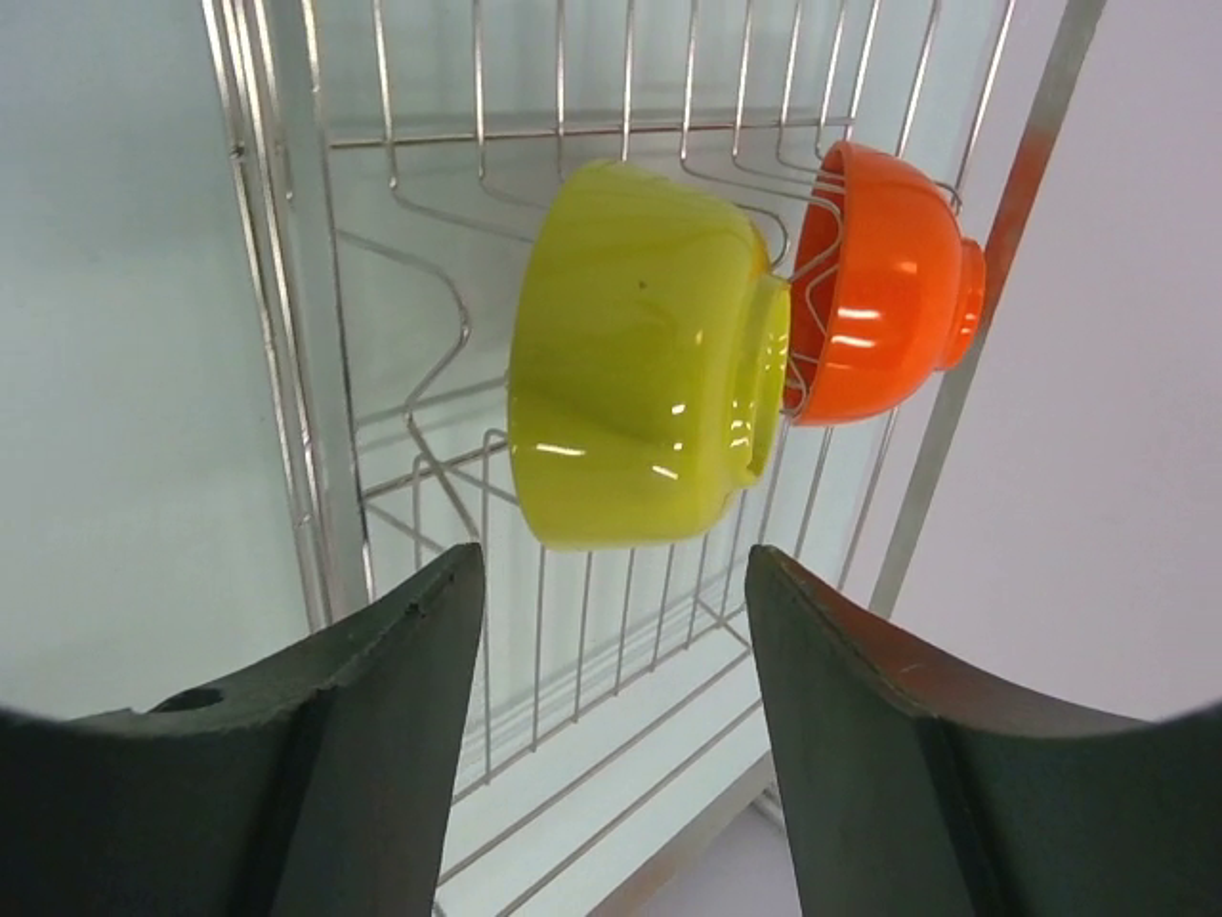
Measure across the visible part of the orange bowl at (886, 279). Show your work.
Physical span ≈ 9.0 cm
Edge pixels: (878, 412), (895, 157)
Apparent span = √((895 - 878)² + (412 - 157)²) = 256 px
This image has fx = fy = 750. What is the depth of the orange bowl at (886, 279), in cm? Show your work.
Distance from the camera = focal length × physical span / apparent span = 750 × 9.0 / 256 = 26.4 cm
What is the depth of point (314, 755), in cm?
6.6
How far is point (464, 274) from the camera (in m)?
0.266
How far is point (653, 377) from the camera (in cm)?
16.8
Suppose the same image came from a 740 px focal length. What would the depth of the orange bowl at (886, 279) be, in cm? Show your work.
Distance from the camera = focal length × physical span / apparent span = 740 × 9.0 / 256 = 26.0 cm
